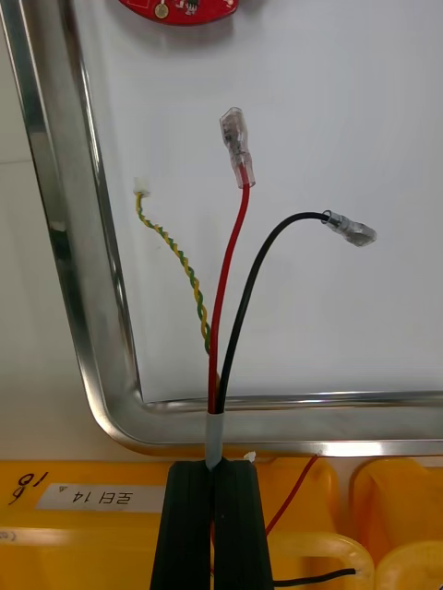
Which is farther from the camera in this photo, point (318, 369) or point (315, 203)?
point (318, 369)

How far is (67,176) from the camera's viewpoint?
18.1 centimetres

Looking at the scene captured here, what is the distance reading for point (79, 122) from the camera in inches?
7.35

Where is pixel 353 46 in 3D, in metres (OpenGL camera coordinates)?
(0.067, 0.119, -0.172)

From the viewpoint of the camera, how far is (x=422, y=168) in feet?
0.607

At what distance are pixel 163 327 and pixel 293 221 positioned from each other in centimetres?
10.0

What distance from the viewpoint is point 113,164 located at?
0.201 meters

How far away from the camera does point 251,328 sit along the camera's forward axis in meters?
0.221

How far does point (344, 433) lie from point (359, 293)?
0.081 metres

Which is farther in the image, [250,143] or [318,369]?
[318,369]

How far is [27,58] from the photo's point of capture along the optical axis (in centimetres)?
16.1

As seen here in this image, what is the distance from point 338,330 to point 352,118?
115 mm

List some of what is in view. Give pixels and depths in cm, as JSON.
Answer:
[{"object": "metal tray", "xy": [64, 230], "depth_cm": 18.3}]

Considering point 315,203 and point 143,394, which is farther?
point 143,394

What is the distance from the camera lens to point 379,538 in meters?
0.221

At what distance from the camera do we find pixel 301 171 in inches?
7.54

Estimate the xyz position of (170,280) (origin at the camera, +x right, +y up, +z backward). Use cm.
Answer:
(-2.6, 0.8, -21.7)

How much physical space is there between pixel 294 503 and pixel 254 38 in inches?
9.89
